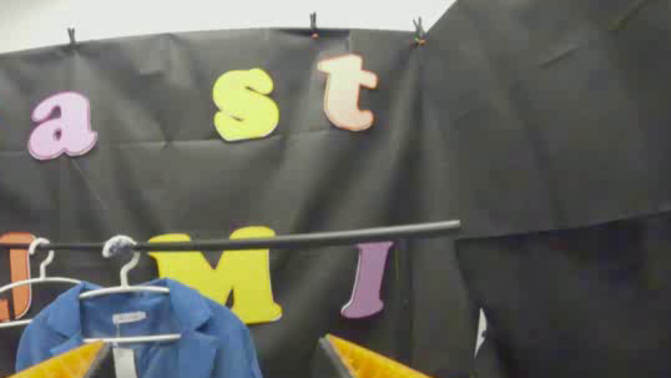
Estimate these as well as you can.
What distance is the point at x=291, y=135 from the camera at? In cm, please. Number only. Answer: 118.9
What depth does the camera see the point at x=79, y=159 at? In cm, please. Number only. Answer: 95.4
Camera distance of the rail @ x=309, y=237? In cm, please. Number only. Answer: 47.1
